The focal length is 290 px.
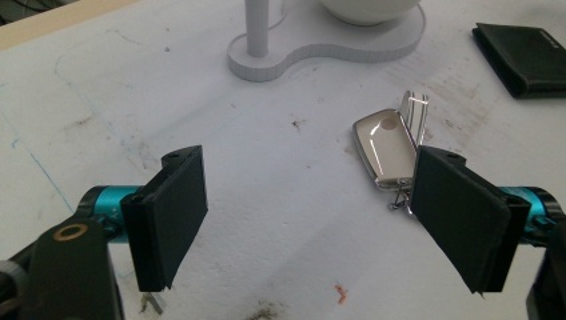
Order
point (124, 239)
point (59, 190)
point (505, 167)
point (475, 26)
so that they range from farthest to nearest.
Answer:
point (475, 26) > point (505, 167) > point (59, 190) > point (124, 239)

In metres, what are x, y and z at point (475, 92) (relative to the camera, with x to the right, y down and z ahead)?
(0.199, -0.070, 0.297)

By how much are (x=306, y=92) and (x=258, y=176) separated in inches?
4.01

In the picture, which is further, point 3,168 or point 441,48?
point 441,48

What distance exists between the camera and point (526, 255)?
207 millimetres

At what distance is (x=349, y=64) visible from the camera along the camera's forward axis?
303 millimetres

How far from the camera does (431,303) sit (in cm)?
18.4

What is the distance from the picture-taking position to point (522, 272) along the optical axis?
7.87 inches

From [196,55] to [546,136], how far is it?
347 millimetres

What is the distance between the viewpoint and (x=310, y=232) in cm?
20.2

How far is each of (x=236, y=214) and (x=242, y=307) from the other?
0.060 meters

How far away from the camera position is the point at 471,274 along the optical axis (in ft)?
0.252

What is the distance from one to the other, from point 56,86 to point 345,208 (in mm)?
269

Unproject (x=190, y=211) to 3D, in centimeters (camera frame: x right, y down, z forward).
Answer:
(-2.9, 1.6, 9.0)

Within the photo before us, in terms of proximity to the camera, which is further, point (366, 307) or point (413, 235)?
point (413, 235)

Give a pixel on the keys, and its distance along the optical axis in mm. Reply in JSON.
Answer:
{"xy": [389, 152], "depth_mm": 222}

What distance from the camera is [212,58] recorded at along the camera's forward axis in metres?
0.290

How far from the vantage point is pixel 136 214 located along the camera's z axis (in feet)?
0.226
